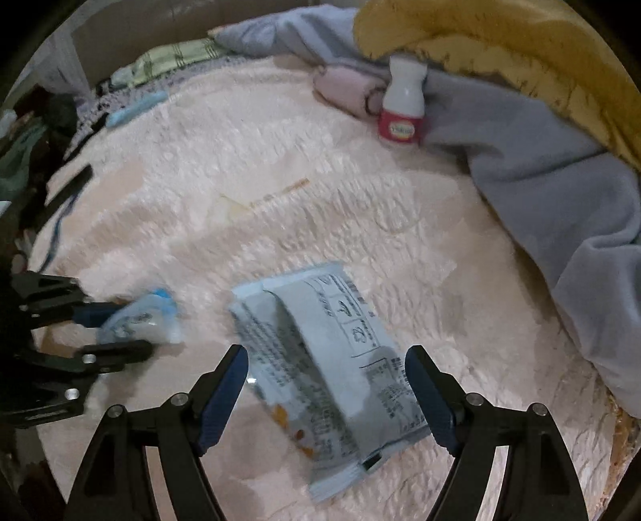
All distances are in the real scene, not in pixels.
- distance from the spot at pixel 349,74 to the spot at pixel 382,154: 151 millimetres
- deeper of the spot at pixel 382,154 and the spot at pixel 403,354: The spot at pixel 382,154
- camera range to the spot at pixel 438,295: 156 millimetres
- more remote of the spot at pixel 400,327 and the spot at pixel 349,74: The spot at pixel 349,74
